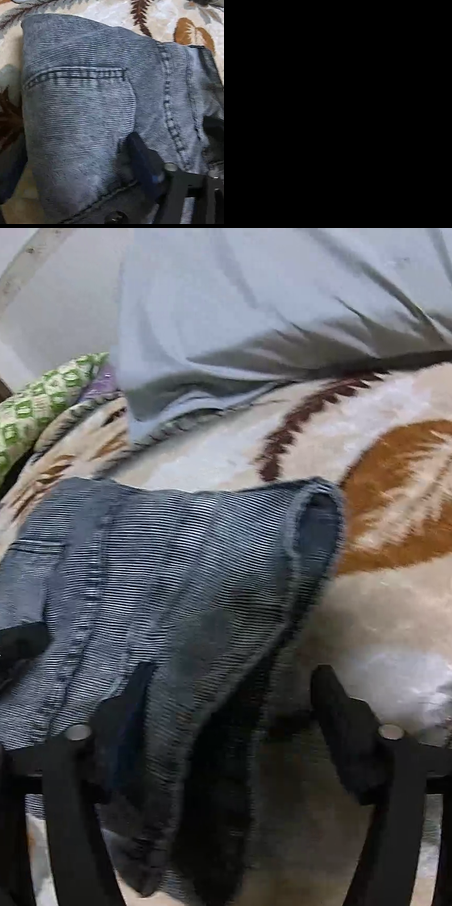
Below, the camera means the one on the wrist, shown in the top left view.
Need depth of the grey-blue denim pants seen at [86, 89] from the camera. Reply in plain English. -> The grey-blue denim pants seen at [86, 89] appears at a camera distance of 0.099 meters.
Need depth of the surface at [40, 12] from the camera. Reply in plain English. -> The surface at [40, 12] appears at a camera distance of 0.190 meters.
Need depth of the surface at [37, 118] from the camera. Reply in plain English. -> The surface at [37, 118] appears at a camera distance of 0.089 meters.
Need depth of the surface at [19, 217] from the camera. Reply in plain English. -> The surface at [19, 217] appears at a camera distance of 0.108 meters.
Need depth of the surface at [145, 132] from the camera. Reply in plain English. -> The surface at [145, 132] appears at a camera distance of 0.110 meters.
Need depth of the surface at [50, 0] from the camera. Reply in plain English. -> The surface at [50, 0] appears at a camera distance of 0.200 meters.
